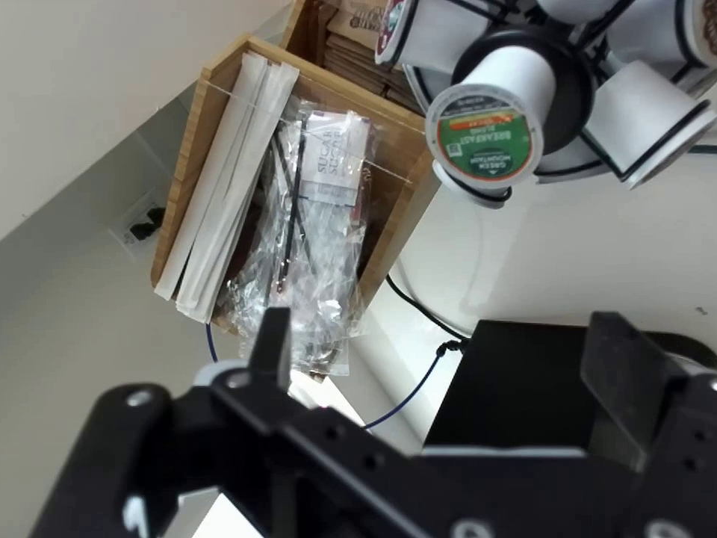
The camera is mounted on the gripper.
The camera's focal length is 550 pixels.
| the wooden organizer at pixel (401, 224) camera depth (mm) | 381 |
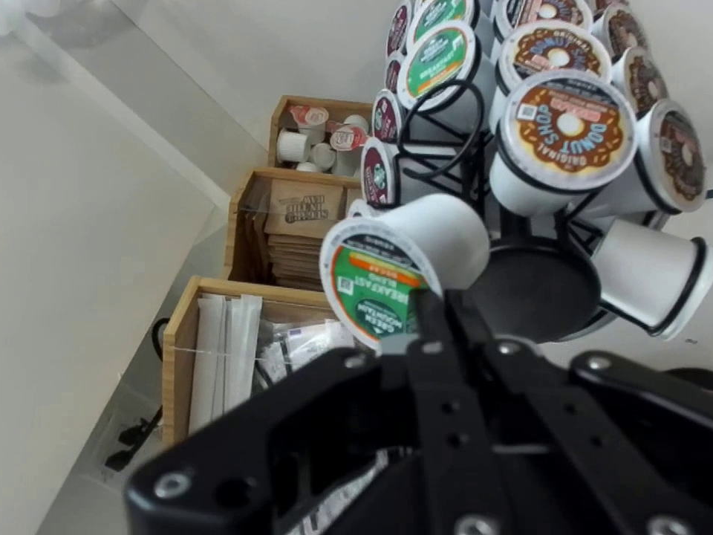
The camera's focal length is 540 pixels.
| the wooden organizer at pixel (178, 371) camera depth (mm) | 349 |
